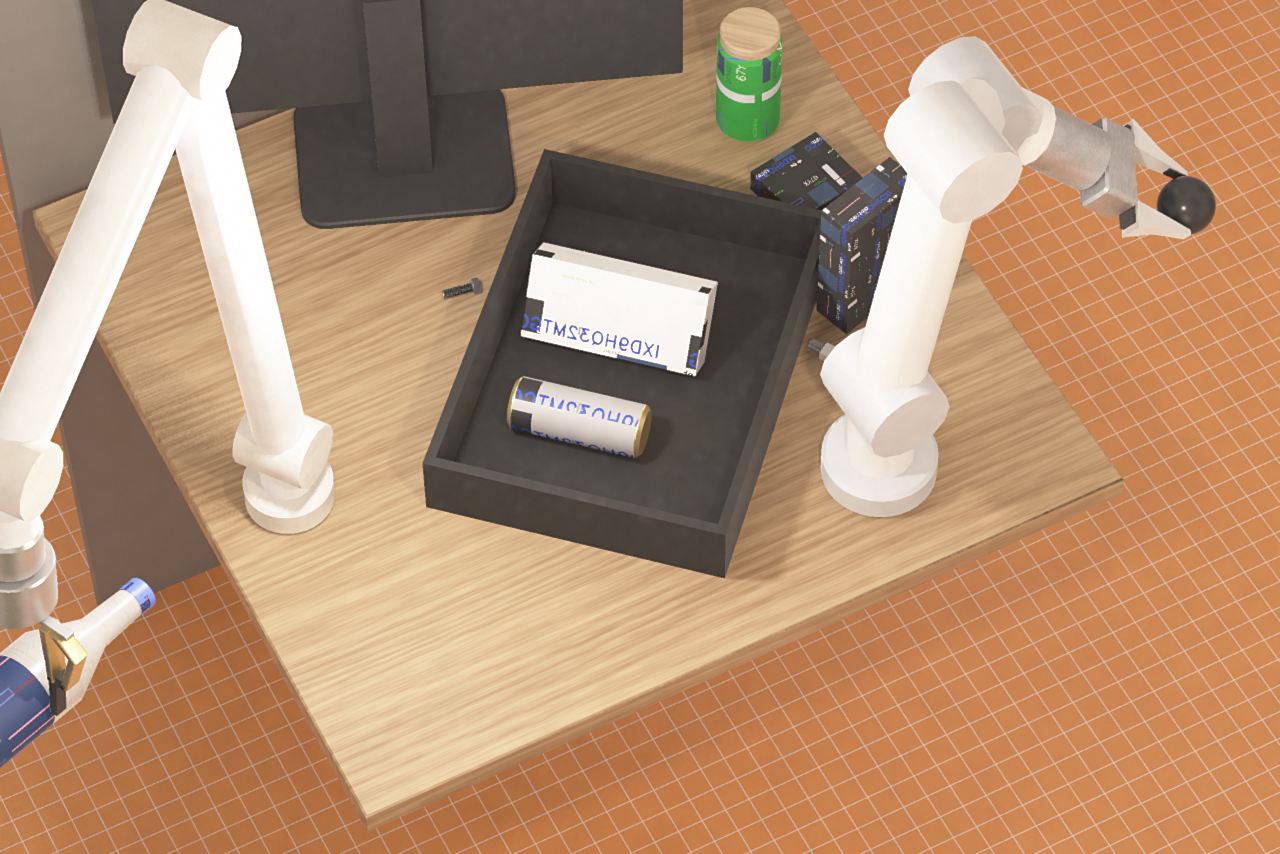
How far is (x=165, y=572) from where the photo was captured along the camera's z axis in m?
4.808

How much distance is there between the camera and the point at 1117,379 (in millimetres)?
5001

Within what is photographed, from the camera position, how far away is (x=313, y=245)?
412.7cm

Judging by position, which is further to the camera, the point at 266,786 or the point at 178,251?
the point at 266,786

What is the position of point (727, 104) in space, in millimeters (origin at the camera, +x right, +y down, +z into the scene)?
(89, -329, 4158)

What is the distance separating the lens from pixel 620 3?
4.027m

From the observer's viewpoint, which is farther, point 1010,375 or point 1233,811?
point 1233,811

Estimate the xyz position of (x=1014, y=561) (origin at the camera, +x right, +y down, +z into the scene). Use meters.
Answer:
(0.446, 0.160, 4.848)

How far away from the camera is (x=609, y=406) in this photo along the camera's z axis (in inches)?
155.18

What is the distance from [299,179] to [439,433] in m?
0.401

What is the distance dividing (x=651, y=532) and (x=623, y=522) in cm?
2.8

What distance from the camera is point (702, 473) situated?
12.992ft

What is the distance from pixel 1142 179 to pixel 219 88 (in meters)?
2.107

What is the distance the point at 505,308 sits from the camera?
4045mm

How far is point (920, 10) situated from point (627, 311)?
4.820 ft

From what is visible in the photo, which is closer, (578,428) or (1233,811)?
(578,428)

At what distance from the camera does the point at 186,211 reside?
4153 mm
